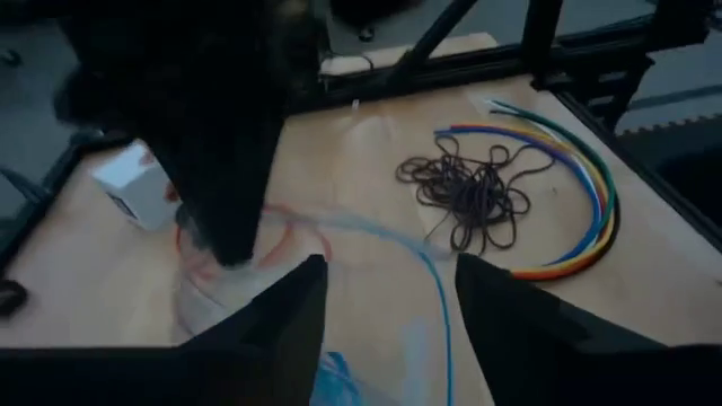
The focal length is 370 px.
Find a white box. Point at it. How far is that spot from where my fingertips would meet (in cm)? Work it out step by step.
Where the fingertips would meet: pixel (397, 269), depth ≈ 11.0 cm
White box: pixel (131, 178), depth ≈ 38.9 cm
Ahead = object depth − fingertip depth = 38.9 − 11.0 = 27.9 cm
Right of the fingertips ≈ -25.9 cm
Down from the fingertips ≈ -4.9 cm
Total distance = √(ahead² + right² + down²) = √(27.9² + (-25.9)² + (-4.9)²) = 38.4 cm
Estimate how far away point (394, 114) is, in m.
0.545
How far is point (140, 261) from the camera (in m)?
0.400
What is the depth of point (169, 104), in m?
0.124
